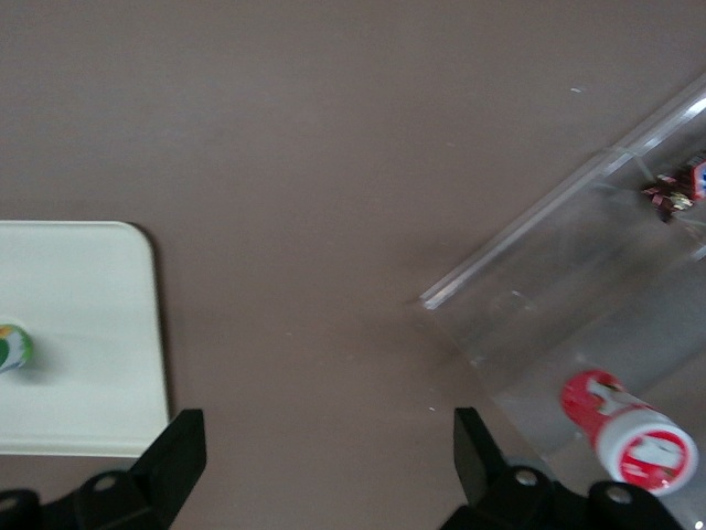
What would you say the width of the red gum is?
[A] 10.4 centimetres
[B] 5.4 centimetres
B
